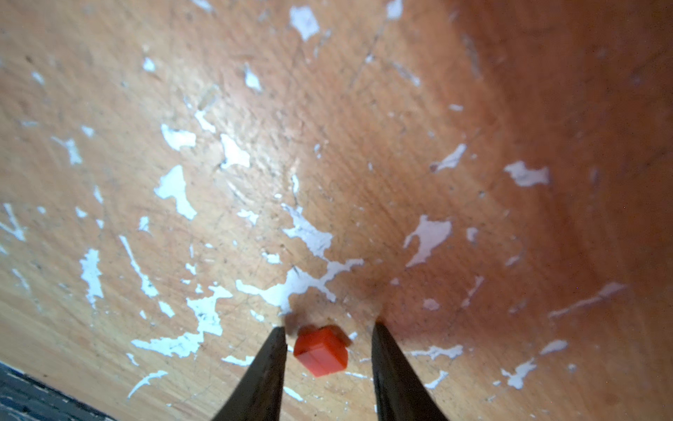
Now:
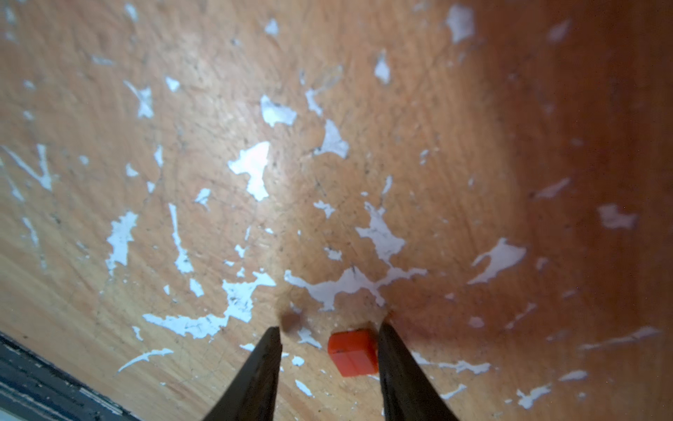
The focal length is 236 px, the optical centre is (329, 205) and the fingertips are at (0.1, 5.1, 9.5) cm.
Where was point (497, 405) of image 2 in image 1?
[487, 388]
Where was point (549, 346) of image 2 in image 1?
[515, 319]
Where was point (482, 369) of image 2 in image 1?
[456, 353]
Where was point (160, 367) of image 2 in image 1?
[162, 389]
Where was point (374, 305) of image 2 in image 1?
[327, 301]
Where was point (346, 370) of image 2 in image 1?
[316, 370]
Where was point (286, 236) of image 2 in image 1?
[225, 248]
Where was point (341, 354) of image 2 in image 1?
[305, 355]
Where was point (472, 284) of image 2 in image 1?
[412, 266]
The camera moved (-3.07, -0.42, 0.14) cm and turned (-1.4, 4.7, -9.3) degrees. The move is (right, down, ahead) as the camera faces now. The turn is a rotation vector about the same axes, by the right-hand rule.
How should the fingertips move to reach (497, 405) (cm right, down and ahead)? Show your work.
Match in image 1: (487, 388)
Lens distortion: small
Corrected for the turn = (487, 388) rotated by (1.4, -4.7, 9.3) degrees = (429, 391)
Disparity in x = 429 - 497 = -68 px
Pixels from centre = 429 - 329 = 100 px
Depth = (focal length * move right - pixels from centre * move ahead) / disparity = (236 * (-3.07) - 100 * 0.14) / (-68) = (-724.52 - 14) / (-68) = -738.52 / (-68) = 10.9 cm
Right of the camera: about 7.8 cm
Down from the camera: about 8.6 cm
From the fingertips = (right, down, depth) - fingertips = (7.8, 8.6, 10.9) - (0.1, 5.1, 9.5) = (7.7, 3.5, 1.4) cm
Would closing now pinch that exact spot? no
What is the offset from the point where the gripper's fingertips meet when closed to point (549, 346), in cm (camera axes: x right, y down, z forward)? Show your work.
Match in image 1: (515, 319)
Lens distortion: small
Corrected for the turn = (515, 319) rotated by (1.4, -4.7, 9.3) degrees = (465, 331)
Disparity in x = 465 - 549 = -84 px
Pixels from centre = 465 - 329 = 136 px
Depth = (focal length * move right - pixels from centre * move ahead) / disparity = (236 * (-3.07) - 136 * 0.14) / (-84) = (-724.52 - 19.04) / (-84) = -743.56 / (-84) = 8.9 cm
Right of the camera: about 8.3 cm
Down from the camera: about 5.0 cm
From the fingertips = (right, down, depth) - fingertips = (8.3, 5.0, 8.9) - (0.1, 5.1, 9.5) = (8.2, -0.1, -0.6) cm
Would closing now pinch that exact spot? no
